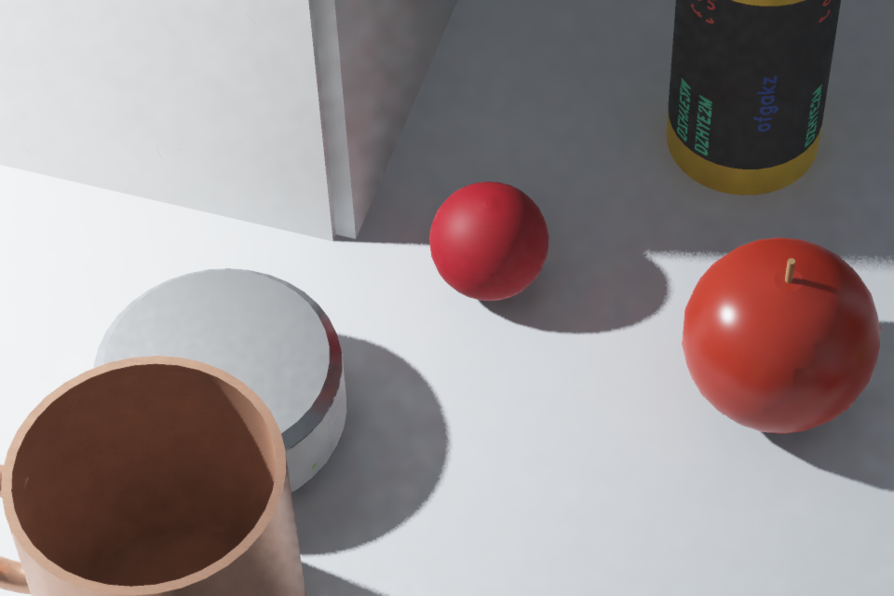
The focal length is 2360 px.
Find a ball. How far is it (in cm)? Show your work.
Pixel: (489, 240)
Opposite edges: (429, 241), (548, 241)
Apparent size = 548 - 429 = 119 px
Actual size ≈ 4.2 cm
Depth = focal length · actual size / apparent size = 2360 · 4.2 / 119 = 83.3 cm
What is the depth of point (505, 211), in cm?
82.9
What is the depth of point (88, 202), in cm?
89.1
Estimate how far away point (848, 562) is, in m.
0.788
